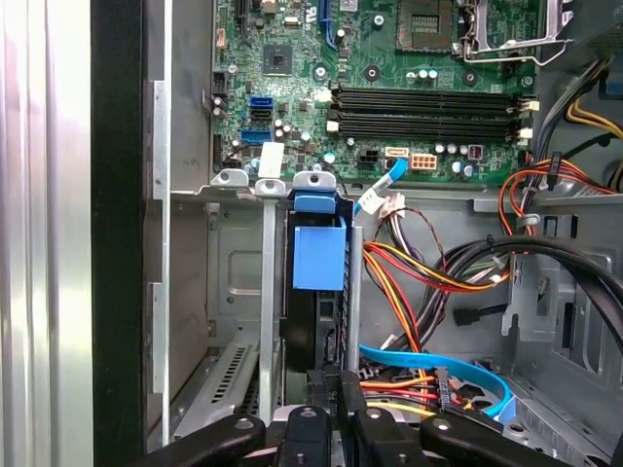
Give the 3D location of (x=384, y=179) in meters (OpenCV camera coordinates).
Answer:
(0.047, -0.038, 0.245)

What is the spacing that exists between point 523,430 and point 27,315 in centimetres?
37.6

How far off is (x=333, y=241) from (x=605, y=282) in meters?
0.16

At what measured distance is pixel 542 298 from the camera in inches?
10.22

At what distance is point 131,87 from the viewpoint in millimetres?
137

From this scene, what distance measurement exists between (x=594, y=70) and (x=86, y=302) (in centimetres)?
43.2

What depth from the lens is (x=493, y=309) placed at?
0.31 meters

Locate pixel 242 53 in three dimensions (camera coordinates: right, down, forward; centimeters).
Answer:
(-5.1, -13.9, 28.7)

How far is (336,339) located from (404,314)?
0.09 m

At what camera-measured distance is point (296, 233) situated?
6.14 inches

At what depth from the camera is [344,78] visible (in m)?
0.29

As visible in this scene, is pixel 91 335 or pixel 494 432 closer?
pixel 494 432

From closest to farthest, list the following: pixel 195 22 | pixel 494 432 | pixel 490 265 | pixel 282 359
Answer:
pixel 494 432 < pixel 282 359 < pixel 195 22 < pixel 490 265

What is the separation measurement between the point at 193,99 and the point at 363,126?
0.12 m

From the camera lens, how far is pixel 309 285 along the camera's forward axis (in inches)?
6.23

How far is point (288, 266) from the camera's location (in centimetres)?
16.2

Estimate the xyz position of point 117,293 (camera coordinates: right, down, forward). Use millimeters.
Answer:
(-72, 20, 142)

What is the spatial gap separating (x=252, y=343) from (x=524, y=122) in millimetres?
261

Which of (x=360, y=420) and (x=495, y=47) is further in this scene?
(x=495, y=47)

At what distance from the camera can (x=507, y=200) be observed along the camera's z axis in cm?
29.2

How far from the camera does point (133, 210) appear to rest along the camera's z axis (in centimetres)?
14.0

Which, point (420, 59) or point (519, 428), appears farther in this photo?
point (420, 59)

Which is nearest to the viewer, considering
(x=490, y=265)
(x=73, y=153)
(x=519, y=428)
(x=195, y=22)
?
(x=519, y=428)
